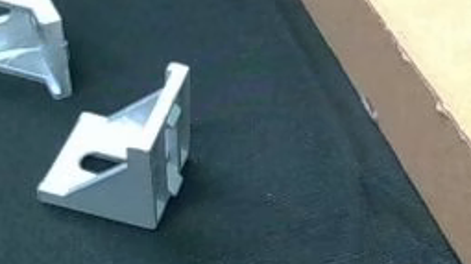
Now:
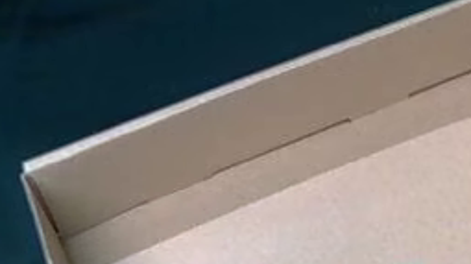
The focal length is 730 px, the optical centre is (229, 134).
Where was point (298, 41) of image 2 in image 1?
out of view
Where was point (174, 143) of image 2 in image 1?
out of view
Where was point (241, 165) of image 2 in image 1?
out of view
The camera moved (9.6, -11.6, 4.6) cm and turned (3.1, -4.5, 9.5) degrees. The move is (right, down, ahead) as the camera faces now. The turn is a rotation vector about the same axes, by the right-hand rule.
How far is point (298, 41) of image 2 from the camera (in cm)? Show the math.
Same point in image 1: out of view, so can't triangulate
Estimated depth: about 35.6 cm
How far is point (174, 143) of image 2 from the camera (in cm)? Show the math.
Same point in image 1: out of view, so can't triangulate
Estimated depth: about 28.1 cm
